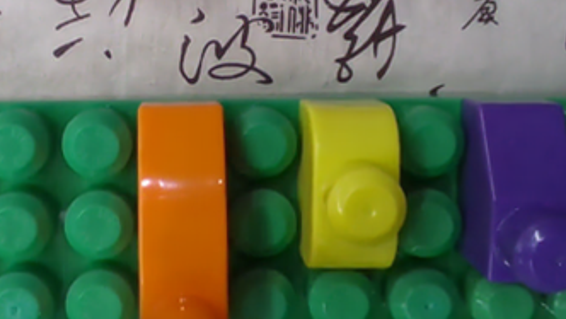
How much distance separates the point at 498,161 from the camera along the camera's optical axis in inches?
11.55

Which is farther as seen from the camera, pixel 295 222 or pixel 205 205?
pixel 295 222

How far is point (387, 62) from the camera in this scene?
33.3 cm

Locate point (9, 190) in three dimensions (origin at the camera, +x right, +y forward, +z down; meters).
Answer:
(-0.107, 0.293, 0.012)

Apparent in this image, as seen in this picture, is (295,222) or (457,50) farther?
(457,50)

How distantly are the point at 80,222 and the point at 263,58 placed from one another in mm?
102

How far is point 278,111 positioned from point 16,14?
117 millimetres

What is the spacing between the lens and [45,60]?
12.35 inches

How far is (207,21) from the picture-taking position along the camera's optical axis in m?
0.32

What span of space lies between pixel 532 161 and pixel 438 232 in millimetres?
42

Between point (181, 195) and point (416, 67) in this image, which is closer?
point (181, 195)

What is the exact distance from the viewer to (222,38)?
1.055 feet

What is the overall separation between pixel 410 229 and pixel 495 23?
10.0 cm

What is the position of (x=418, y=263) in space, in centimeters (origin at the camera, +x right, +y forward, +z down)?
(5.2, 31.3, 4.0)

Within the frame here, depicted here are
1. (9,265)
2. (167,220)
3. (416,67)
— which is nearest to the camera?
(167,220)

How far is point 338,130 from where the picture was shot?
0.28 metres

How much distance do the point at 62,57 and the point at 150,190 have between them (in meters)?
0.08

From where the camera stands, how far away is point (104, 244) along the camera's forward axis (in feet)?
0.95

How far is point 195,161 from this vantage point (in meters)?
0.28

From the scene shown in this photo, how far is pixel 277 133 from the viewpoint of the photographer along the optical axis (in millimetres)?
293

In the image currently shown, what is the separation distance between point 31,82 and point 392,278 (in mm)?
167

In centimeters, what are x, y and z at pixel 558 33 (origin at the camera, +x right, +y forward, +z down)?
(11.6, 34.1, -5.4)

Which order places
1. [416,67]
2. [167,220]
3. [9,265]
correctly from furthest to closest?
[416,67] → [9,265] → [167,220]
